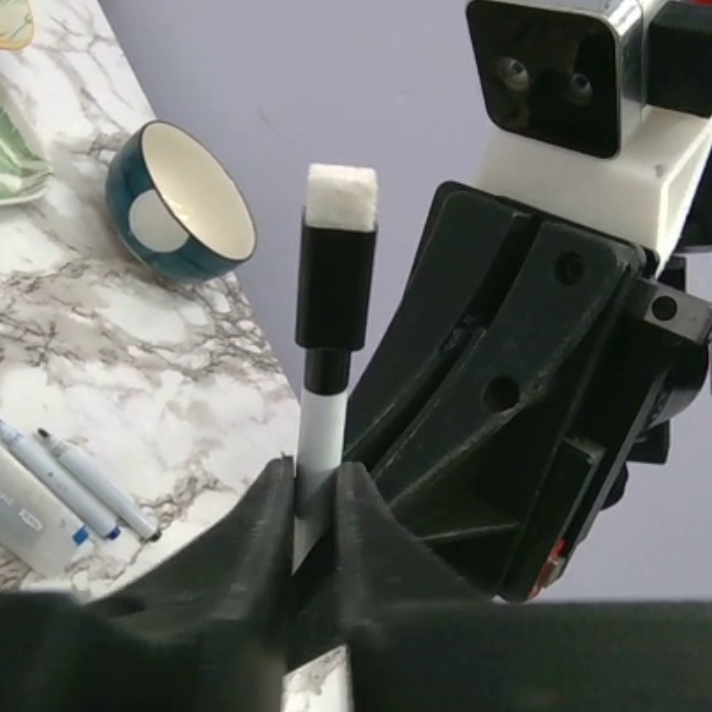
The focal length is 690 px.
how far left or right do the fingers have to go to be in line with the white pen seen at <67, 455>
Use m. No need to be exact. 0.14m to the left
